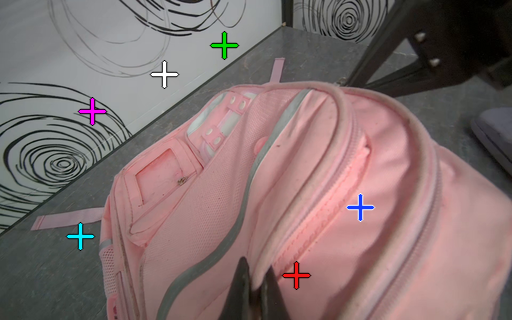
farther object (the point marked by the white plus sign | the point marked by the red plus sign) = The point marked by the white plus sign
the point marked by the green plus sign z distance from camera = 53.2 centimetres
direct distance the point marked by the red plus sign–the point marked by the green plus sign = 59.1 centimetres
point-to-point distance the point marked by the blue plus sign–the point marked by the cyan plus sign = 44.8 centimetres
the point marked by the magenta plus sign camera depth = 39.7 centimetres
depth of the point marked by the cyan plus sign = 32.3 centimetres
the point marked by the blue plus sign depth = 8.8 centimetres
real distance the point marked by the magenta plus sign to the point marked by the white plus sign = 17.8 centimetres
